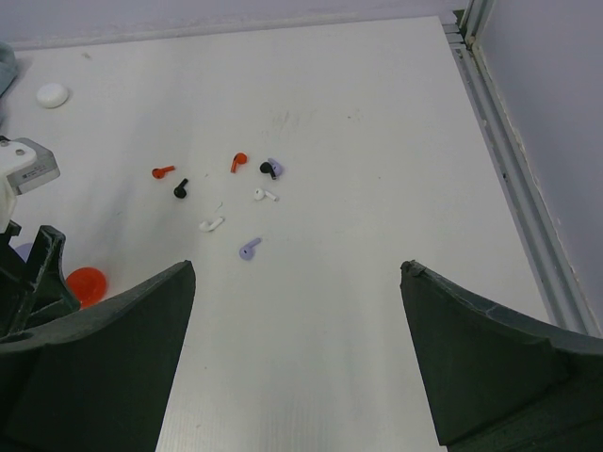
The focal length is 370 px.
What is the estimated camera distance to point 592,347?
62 millimetres

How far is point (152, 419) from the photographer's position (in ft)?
0.353

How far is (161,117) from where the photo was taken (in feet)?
1.888

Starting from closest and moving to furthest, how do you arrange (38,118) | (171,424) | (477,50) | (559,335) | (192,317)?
(559,335) → (171,424) → (192,317) → (38,118) → (477,50)

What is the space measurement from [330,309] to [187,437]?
0.616 ft

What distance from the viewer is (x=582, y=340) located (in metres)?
0.071

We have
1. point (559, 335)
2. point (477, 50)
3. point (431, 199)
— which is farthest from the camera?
point (477, 50)

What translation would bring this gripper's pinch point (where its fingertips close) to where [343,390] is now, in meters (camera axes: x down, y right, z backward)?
(0.144, 0.043, -0.211)

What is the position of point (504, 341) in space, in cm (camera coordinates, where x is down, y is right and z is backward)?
(2.4, 4.2, -7.5)

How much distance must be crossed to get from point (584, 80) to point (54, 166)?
1.829 feet

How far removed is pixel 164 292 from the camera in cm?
11.7

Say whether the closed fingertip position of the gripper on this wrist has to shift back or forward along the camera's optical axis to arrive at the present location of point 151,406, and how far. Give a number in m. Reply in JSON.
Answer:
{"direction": "back", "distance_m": 0.043}

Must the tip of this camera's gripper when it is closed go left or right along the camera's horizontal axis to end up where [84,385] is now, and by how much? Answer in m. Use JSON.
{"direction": "left", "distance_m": 0.042}

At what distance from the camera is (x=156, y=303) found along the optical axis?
0.111 metres

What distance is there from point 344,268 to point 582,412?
1.203ft

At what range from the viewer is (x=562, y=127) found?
1.503 ft

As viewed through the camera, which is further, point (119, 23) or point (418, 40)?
point (119, 23)

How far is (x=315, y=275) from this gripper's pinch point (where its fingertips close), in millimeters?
277

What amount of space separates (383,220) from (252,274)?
0.172 meters

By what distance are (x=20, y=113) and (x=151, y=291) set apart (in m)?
0.684

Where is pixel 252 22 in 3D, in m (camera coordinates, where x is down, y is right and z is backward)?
(-0.375, -0.088, -0.667)

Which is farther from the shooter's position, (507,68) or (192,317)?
(507,68)

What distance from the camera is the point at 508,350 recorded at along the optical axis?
7.4 cm

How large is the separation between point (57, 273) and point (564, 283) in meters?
0.540

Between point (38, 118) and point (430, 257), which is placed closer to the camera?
point (430, 257)

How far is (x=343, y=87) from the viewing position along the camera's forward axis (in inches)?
22.86

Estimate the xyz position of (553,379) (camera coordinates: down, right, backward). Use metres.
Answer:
(0.026, 0.042, -0.061)
